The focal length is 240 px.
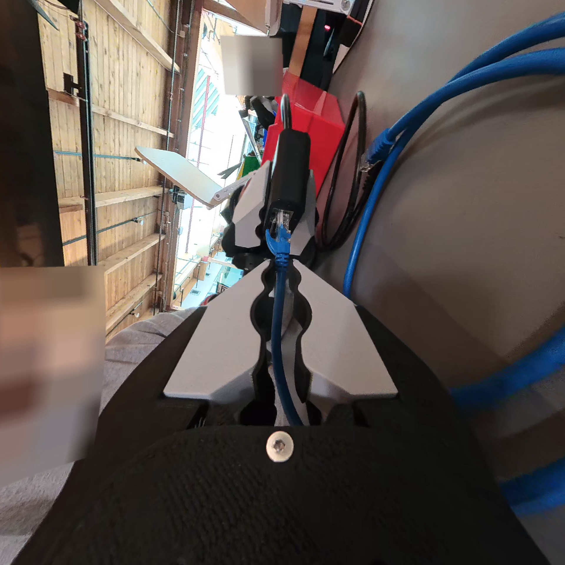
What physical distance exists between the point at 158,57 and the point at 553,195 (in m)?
6.604

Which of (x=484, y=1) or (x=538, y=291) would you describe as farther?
(x=484, y=1)

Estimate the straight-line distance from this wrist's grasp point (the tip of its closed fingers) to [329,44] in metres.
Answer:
0.778

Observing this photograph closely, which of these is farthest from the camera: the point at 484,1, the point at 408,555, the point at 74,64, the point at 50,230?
the point at 74,64

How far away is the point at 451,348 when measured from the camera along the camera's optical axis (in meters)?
0.094

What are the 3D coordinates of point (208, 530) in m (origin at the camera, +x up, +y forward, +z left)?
(-0.041, 0.040, 0.012)

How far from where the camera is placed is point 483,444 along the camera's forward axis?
7.5 centimetres

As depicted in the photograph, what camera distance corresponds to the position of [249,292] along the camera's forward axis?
103mm

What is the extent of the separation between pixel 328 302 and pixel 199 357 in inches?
2.07

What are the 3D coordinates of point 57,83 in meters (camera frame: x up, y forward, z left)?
(2.321, 2.764, 2.623)

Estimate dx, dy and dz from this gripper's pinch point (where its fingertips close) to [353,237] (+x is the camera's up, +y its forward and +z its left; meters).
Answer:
(0.028, 0.062, -0.065)

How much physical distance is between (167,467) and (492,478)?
66mm

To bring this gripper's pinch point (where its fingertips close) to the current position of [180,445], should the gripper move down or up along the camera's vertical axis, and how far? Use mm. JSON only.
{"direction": "down", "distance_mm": 48}

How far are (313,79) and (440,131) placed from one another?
63.5 centimetres

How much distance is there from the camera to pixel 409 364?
0.236 feet

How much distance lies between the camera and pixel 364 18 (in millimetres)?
367

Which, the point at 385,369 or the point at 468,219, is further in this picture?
the point at 468,219

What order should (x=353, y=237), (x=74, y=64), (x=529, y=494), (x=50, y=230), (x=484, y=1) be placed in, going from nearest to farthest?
(x=529, y=494) → (x=484, y=1) → (x=353, y=237) → (x=50, y=230) → (x=74, y=64)

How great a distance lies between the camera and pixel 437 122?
13.8 cm

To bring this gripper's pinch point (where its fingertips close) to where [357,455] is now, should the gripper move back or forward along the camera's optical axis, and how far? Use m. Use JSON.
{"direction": "back", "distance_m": 0.105}

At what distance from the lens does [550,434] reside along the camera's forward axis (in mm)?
61

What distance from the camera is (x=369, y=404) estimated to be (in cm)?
6.2

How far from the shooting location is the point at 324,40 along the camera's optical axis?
587 millimetres

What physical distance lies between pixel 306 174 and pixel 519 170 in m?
0.097

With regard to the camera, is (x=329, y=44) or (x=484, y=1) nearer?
(x=484, y=1)

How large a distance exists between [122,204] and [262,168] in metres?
5.626

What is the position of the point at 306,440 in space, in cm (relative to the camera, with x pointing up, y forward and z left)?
(-3.4, 5.1, -0.5)
